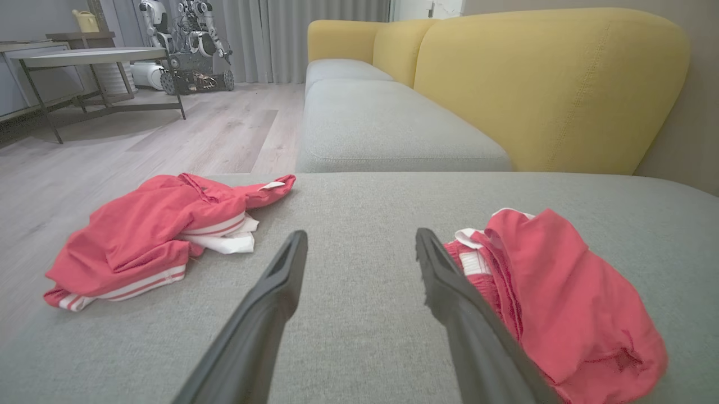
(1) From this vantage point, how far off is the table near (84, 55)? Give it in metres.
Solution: 1.41 metres
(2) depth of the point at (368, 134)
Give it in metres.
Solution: 0.72 metres
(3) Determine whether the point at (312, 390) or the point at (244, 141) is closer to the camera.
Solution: the point at (312, 390)
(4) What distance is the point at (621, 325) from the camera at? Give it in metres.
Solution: 0.20 metres
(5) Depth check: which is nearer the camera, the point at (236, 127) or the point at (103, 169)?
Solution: the point at (103, 169)
